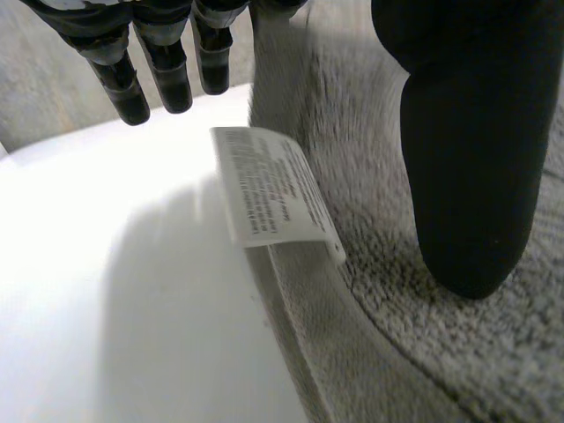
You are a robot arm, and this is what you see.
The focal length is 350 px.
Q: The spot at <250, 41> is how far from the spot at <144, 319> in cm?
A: 44.2
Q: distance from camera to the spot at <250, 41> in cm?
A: 52.4
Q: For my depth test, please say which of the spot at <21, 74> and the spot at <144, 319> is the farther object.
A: spot at <21, 74>
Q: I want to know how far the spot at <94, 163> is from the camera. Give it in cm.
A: 40.1
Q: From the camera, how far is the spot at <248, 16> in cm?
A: 50.5
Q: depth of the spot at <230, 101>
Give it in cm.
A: 49.4
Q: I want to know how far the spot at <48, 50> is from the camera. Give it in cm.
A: 45.9
